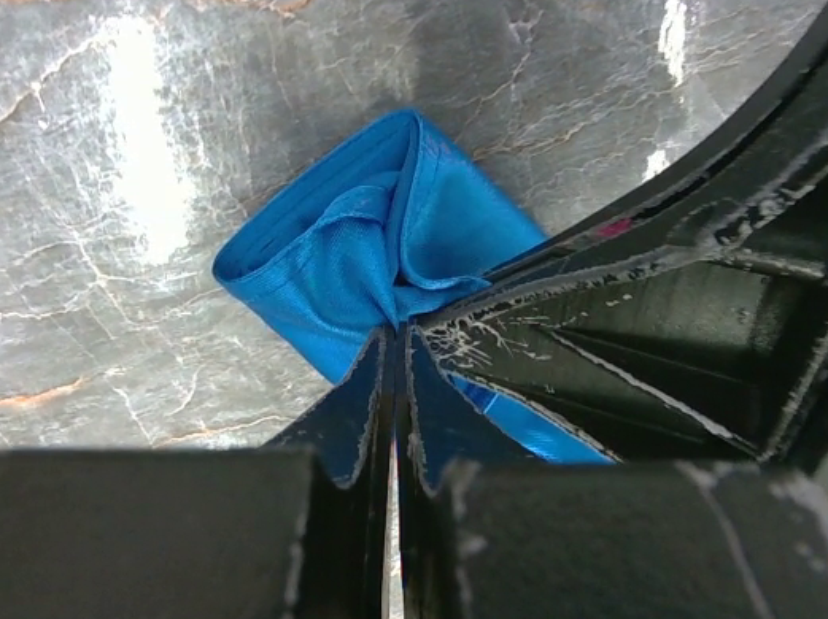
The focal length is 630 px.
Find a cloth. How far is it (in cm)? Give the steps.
Position in the image: (391, 229)
Opposite edges: (272, 328), (474, 165)
Span in pixels = √((474 − 272)² + (328 − 165)²) = 260 px
True span ≈ 6.9 cm
Distance from the camera = focal length × true span / span in pixels = 630 × 6.9 / 260 = 16.7 cm
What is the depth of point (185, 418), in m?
0.205
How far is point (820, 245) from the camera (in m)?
0.092
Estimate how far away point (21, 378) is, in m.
0.189
